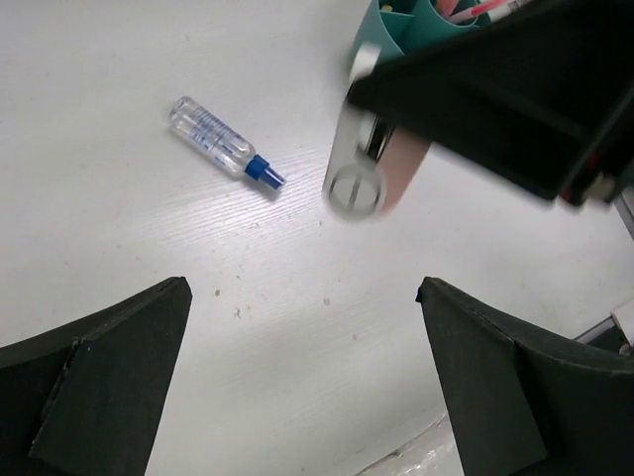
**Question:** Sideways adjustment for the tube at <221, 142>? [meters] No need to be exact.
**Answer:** 0.09 m to the left

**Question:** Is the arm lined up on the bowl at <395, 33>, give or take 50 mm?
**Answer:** no

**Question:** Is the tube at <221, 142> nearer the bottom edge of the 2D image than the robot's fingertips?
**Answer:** no

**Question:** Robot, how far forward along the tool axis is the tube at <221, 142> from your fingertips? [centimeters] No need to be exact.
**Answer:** 24 cm

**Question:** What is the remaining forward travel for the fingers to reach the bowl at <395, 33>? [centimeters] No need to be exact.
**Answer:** 36 cm

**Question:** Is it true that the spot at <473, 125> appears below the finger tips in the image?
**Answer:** no

